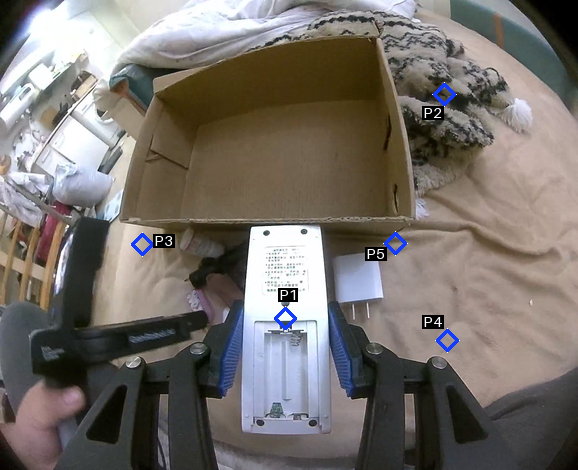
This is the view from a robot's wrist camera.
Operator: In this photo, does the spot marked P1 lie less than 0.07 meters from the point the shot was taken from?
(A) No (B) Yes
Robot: (A) No
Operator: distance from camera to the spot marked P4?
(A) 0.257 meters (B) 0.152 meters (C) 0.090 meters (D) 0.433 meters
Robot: (B) 0.152 meters
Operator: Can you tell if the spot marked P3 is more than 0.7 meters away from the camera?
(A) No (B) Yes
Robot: (A) No
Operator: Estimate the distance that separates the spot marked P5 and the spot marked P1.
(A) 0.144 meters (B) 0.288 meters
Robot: (A) 0.144 meters
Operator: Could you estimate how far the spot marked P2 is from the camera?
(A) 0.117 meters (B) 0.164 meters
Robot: (B) 0.164 meters
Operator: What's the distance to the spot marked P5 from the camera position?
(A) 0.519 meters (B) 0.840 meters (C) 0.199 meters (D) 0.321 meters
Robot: (C) 0.199 meters
